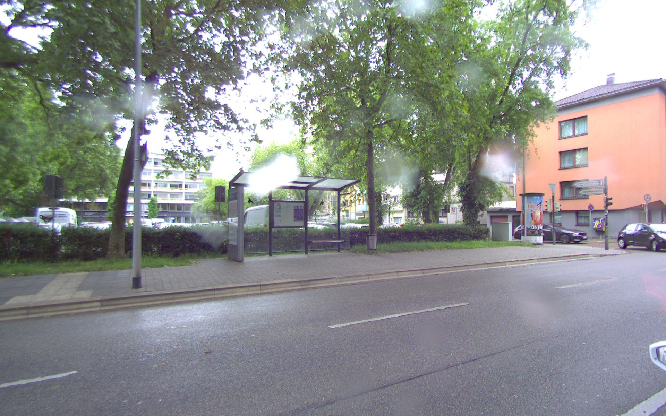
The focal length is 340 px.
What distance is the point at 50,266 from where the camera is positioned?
8960 millimetres

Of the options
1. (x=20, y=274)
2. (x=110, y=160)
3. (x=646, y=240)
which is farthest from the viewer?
(x=110, y=160)

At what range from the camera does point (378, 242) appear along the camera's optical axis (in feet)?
50.2

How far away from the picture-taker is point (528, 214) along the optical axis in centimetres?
2199

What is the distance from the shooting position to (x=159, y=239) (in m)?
12.5

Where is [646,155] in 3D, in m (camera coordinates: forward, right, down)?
(27.11, 24.71, -4.24)

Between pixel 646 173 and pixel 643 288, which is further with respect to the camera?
pixel 646 173

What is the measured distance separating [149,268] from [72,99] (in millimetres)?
4222

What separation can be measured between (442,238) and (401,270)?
36.6 feet

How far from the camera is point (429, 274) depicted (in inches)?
380

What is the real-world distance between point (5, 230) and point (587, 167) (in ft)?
127

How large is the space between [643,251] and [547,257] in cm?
671

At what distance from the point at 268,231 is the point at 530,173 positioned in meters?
30.2

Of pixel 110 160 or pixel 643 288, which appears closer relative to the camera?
pixel 643 288

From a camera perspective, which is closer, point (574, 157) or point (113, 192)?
point (113, 192)

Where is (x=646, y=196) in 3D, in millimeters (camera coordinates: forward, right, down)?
(27021, 24613, -1077)

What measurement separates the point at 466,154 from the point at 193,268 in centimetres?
1563

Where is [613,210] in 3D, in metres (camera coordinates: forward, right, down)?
(29.10, 23.67, 0.02)

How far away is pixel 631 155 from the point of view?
27.9m

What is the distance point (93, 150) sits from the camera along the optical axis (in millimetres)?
46360

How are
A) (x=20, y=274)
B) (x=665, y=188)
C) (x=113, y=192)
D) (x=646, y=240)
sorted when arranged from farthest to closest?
(x=665, y=188)
(x=646, y=240)
(x=113, y=192)
(x=20, y=274)

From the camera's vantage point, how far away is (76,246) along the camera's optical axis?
437 inches

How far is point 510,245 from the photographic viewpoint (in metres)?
16.6
